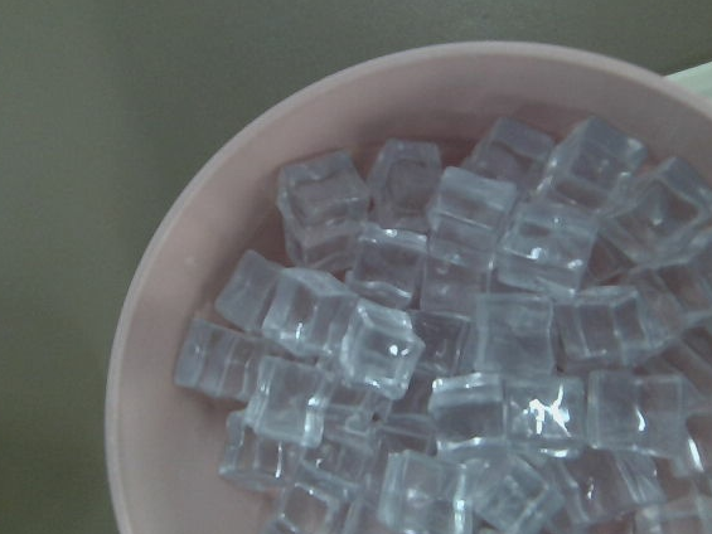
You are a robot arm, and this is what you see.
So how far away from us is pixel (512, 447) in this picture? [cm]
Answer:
About 18.5 cm from the camera.
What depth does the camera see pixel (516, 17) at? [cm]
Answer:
Approximately 25.1 cm.
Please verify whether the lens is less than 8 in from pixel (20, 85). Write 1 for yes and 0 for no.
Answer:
0
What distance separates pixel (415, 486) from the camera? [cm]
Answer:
It's roughly 19.4 cm from the lens.
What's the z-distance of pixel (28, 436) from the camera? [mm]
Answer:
About 289 mm from the camera.
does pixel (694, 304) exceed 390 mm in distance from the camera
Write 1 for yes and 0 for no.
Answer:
0
